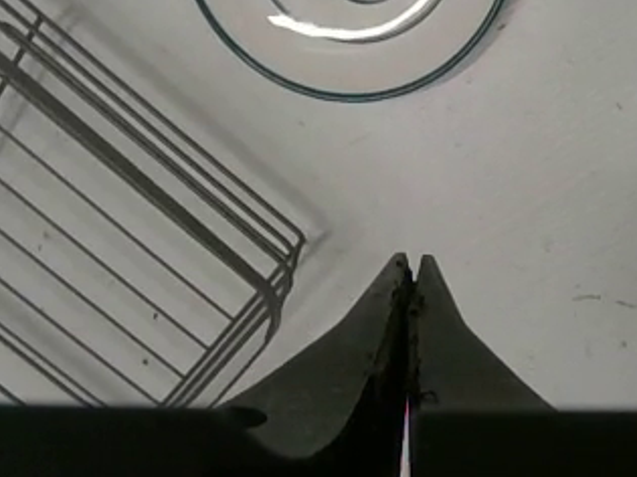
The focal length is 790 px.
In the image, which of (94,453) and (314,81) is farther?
(314,81)

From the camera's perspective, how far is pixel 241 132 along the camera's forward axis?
0.474 m

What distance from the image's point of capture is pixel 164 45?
18.42 inches

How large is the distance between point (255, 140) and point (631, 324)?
9.59 inches

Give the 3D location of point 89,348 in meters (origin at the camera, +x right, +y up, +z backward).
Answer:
(-0.153, -0.074, -0.575)

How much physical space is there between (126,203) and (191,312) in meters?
0.081

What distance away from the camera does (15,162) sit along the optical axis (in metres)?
0.534

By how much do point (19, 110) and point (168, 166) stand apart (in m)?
0.102

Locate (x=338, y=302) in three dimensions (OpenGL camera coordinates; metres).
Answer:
(0.014, -0.039, -0.497)

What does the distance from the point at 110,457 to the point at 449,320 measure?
0.081 meters

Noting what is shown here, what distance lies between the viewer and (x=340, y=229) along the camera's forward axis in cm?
47.7

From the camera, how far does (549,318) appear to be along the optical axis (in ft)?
1.494

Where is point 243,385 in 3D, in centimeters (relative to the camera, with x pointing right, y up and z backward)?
(-4.8, -9.7, -54.8)

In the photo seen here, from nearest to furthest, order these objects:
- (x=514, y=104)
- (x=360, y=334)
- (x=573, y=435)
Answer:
(x=573, y=435)
(x=360, y=334)
(x=514, y=104)

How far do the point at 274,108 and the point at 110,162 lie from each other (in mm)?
117

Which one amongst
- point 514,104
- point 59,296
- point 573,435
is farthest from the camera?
point 59,296

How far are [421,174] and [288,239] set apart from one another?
0.095 m

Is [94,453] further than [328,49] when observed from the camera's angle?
No

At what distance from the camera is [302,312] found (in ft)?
1.669

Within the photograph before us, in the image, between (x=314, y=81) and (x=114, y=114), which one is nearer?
(x=314, y=81)

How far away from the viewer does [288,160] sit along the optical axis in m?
0.471

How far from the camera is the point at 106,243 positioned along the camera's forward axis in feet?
1.759

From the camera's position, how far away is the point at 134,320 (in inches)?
21.78
